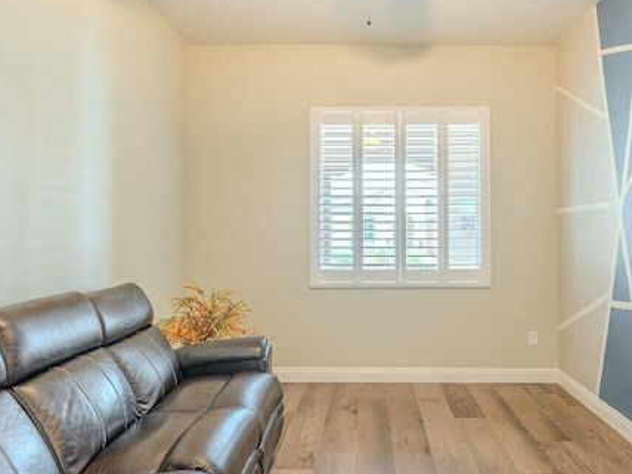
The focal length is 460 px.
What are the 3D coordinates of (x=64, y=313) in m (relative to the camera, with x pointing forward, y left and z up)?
(2.15, 1.09, -0.34)

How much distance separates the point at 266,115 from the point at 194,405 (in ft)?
8.92

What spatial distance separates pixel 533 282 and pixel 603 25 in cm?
215

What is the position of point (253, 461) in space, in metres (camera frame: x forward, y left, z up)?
(2.07, 0.27, -1.00)

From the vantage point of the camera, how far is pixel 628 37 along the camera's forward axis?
279cm

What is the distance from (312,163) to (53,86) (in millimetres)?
2088

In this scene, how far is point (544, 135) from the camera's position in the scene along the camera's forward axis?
3957 mm

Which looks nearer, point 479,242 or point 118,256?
point 118,256

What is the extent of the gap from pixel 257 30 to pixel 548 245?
3190 mm

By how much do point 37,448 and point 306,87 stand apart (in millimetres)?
3385

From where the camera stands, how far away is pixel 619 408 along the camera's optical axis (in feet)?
9.46

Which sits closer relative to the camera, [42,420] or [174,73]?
[42,420]

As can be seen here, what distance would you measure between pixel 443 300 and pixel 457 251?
0.46 meters

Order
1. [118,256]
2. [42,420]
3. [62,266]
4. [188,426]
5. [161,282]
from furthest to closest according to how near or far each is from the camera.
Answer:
[161,282] → [118,256] → [62,266] → [188,426] → [42,420]

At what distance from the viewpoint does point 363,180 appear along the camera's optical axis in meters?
4.12

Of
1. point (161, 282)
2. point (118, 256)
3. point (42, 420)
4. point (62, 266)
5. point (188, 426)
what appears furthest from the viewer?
point (161, 282)

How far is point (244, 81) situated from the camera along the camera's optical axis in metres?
4.29

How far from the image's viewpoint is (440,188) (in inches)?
159

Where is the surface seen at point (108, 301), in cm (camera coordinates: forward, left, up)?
(254, 107, -34)

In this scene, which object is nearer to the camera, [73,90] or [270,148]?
[73,90]

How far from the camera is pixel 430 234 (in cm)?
404

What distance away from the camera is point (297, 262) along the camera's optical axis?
13.8 ft

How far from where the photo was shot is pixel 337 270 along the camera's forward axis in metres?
4.17
